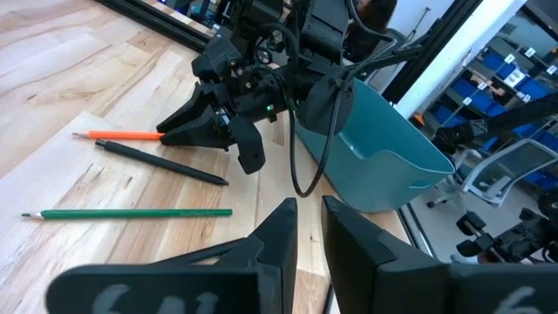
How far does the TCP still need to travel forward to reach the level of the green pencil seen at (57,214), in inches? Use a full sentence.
For the fingertips to be even with the green pencil seen at (57,214), the arm must advance 3.8 inches.
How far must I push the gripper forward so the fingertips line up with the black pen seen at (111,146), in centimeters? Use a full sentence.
The along-axis distance from the fingertips to the black pen seen at (111,146) works out to 18.3 centimeters.
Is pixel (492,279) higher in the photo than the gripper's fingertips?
No.
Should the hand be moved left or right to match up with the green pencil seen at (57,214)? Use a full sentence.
The side of the gripper that the green pencil seen at (57,214) is on is the left.
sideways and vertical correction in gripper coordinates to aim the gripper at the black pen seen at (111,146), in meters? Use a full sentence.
The sideways and vertical offset from the gripper's axis to the black pen seen at (111,146) is 0.190 meters to the left and 0.032 meters down.
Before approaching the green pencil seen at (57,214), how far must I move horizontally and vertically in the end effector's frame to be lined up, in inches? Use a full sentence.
To center the green pencil seen at (57,214) on the tool axis, the gripper moves 7.4 inches to the left and 2.4 inches down.
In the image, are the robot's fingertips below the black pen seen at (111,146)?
Yes.
